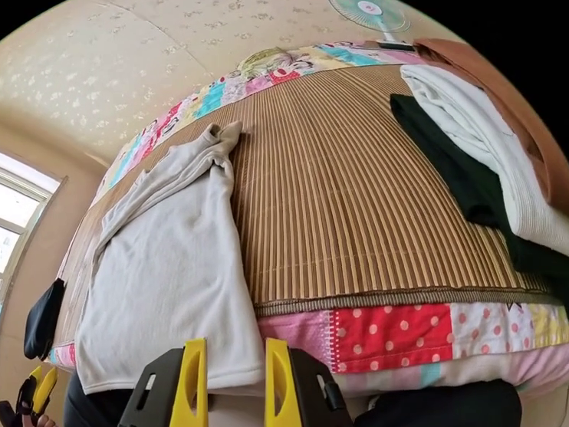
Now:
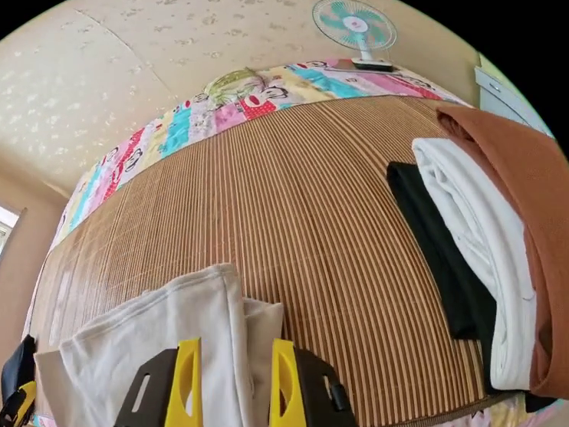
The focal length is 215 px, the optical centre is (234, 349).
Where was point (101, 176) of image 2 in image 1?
[140, 144]
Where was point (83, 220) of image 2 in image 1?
[120, 180]
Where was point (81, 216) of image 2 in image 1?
[119, 177]
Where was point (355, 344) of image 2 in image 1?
[356, 220]
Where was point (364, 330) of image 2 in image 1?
[365, 210]
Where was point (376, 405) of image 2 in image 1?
[384, 273]
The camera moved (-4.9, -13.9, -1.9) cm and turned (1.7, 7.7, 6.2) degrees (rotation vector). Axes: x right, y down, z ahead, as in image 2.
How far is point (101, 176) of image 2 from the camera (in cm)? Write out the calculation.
Same point in image 1: (140, 144)
Lens distortion: too large to triangulate
Depth ≈ 81.7 cm
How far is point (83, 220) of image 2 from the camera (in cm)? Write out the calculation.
Same point in image 1: (120, 180)
Lens distortion: too large to triangulate
Depth ≈ 73.4 cm
